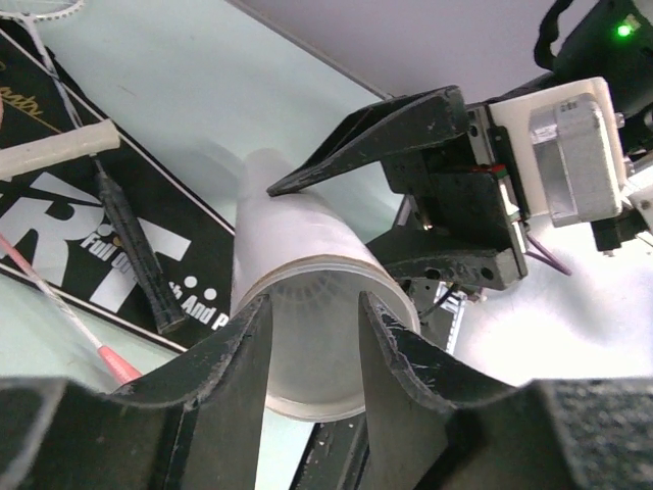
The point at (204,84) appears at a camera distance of 23.5 in.
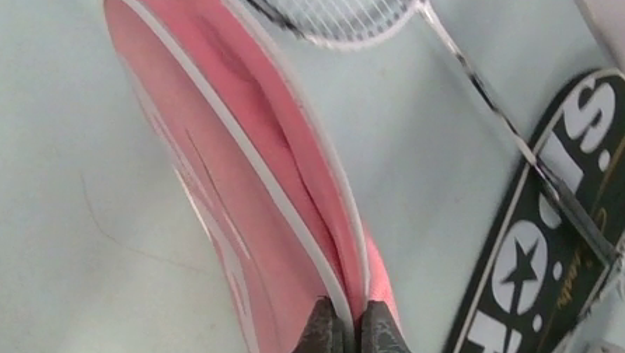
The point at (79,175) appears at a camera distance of 12.9 in.
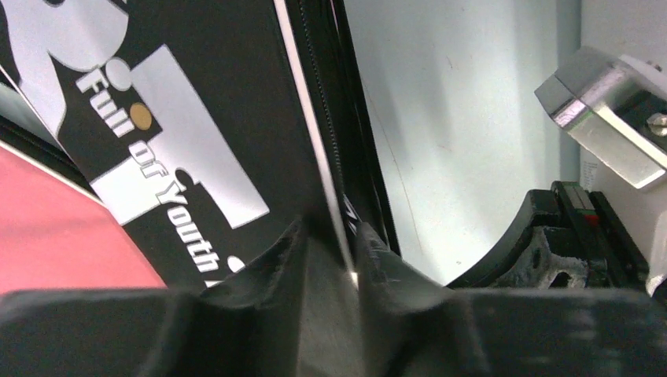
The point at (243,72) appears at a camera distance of 4.8 in.
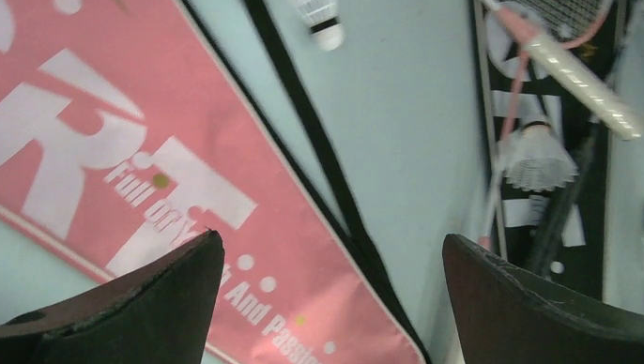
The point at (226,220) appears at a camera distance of 12.1 in.
